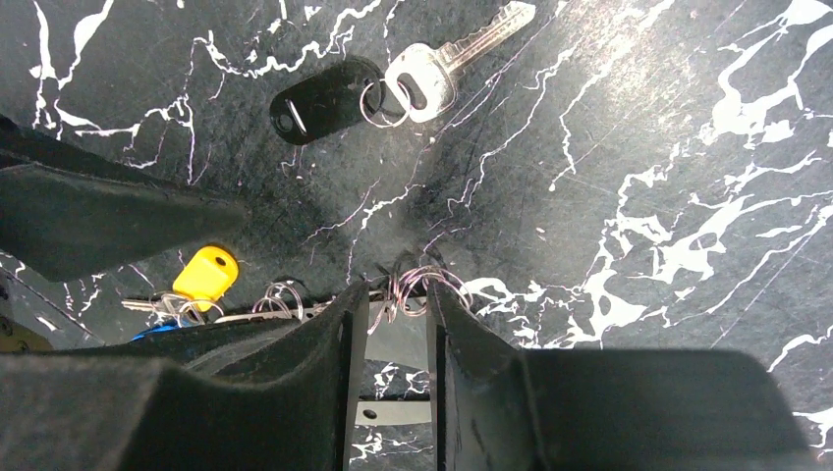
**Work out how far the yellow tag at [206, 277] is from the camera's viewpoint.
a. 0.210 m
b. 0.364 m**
a.

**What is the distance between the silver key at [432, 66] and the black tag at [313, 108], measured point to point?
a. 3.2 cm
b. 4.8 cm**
b.

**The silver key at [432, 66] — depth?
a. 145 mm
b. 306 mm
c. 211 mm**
a.

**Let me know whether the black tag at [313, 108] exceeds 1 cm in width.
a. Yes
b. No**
a.

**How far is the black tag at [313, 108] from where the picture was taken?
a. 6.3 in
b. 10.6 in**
a.

